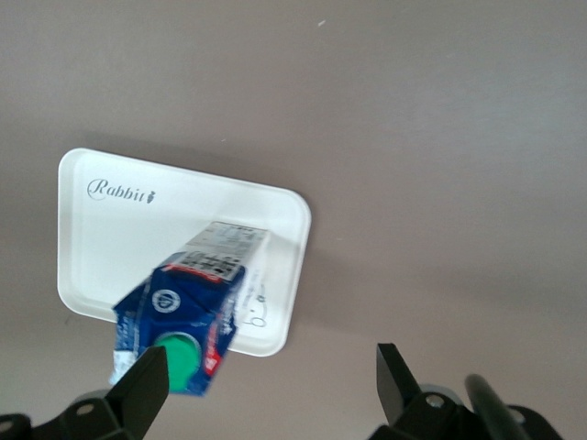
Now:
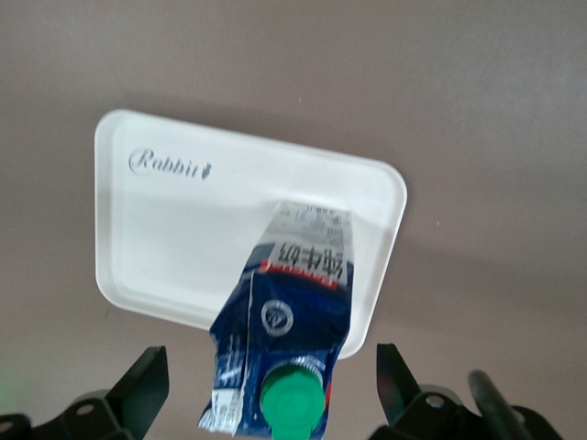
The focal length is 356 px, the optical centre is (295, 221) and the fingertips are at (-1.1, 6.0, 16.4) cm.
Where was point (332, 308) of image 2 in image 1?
[209, 295]
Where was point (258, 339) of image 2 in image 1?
[147, 314]
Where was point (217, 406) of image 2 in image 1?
[118, 363]
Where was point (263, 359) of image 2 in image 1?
[151, 329]
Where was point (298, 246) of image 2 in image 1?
[204, 254]
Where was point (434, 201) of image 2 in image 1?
[334, 221]
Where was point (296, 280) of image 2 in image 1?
[188, 275]
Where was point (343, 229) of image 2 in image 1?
[253, 243]
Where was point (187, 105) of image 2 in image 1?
[135, 144]
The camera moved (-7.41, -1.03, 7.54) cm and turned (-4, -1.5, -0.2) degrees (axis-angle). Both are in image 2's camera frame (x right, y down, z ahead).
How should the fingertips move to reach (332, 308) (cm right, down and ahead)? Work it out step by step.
Match in image 1: (209, 295)
Lens distortion: small
With the camera's turn undone = (209, 295) rotated by (4, 1.5, 0.2) degrees = (220, 269)
Parallax in x = 220 - 332 = -112 px
Pixels from centre = 220 - 295 = -75 px
Depth = (focal length · move right - pixels from centre · move ahead) / parallax = (356 · (-7.41) - (-75) · 7.54) / (-112) = (-2637.96 - (-565.5)) / (-112) = -2072.46 / (-112) = 18.5 cm
Right of the camera = (x - centre x) · depth / focal length = (332 - 295) · 18.5 / 356 = 1.9 cm
Down from the camera = (y - centre y) · depth / focal length = (308 - 221) · 18.5 / 356 = 4.5 cm
Offset = (right, down, depth) - fingertips = (1.9, 4.5, 18.5) - (-1.1, 6.0, 16.4) = (3.0, -1.5, 2.1) cm
Between the fingers? no
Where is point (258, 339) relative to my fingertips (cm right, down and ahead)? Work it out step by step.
Match in image 1: (147, 314)
Lens distortion: small
With the camera's turn undone = (147, 314) rotated by (4, 1.5, 0.2) degrees = (160, 287)
Parallax in x = 160 - 258 = -98 px
Pixels from centre = 160 - 295 = -135 px
Depth = (focal length · move right - pixels from centre · move ahead) / parallax = (356 · (-7.41) - (-135) · 7.54) / (-98) = (-2637.96 - (-1017.9)) / (-98) = -1620.06 / (-98) = 16.5 cm
Right of the camera = (x - centre x) · depth / focal length = (258 - 295) · 16.5 / 356 = -1.7 cm
Down from the camera = (y - centre y) · depth / focal length = (339 - 221) · 16.5 / 356 = 5.5 cm
Offset = (right, down, depth) - fingertips = (-1.7, 5.5, 16.5) - (-1.1, 6.0, 16.4) = (-0.6, -0.5, 0.1) cm
Between the fingers? yes
